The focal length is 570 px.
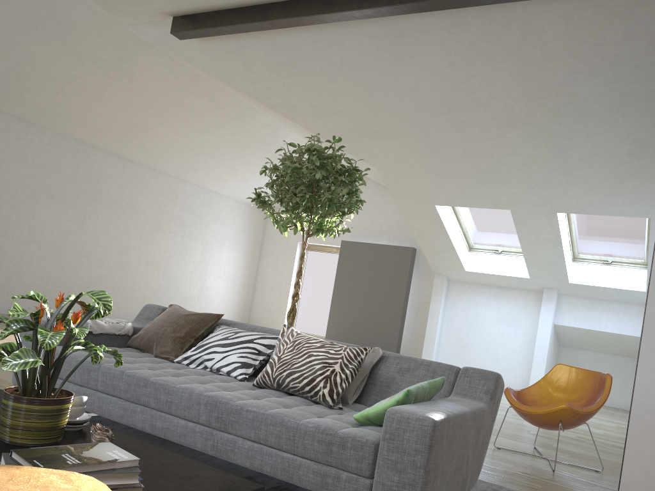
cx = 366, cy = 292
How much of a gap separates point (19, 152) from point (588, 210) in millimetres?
7735

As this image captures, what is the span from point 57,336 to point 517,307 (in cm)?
833

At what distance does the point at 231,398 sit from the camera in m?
2.50

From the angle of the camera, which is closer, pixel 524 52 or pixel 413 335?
pixel 524 52

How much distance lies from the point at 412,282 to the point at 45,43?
276 inches

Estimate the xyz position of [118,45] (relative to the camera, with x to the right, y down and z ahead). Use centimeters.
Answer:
(-302, -300, 688)

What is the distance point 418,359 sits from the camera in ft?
9.80

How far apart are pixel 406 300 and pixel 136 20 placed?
6.51 meters

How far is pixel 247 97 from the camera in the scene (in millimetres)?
7132

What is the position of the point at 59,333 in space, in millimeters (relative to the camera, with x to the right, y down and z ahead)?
(-910, 121, 1682)

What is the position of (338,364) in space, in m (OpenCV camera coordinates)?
(-0.14, 0.35, 2.75)

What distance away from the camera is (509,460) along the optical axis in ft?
13.2

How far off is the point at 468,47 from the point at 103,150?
651 cm

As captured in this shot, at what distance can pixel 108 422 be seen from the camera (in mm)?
3266

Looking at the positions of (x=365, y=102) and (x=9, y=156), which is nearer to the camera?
(x=365, y=102)

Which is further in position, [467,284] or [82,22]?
[467,284]

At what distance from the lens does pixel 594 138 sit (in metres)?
5.74

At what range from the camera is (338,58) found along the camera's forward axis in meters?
5.91

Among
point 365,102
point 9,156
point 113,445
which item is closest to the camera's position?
point 113,445

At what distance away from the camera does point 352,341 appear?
11.2 metres

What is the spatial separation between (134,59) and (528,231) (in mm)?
5562

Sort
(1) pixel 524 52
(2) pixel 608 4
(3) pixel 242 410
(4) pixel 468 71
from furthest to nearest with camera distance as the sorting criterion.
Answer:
(4) pixel 468 71 > (1) pixel 524 52 > (2) pixel 608 4 > (3) pixel 242 410

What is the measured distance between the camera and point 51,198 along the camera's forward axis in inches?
336
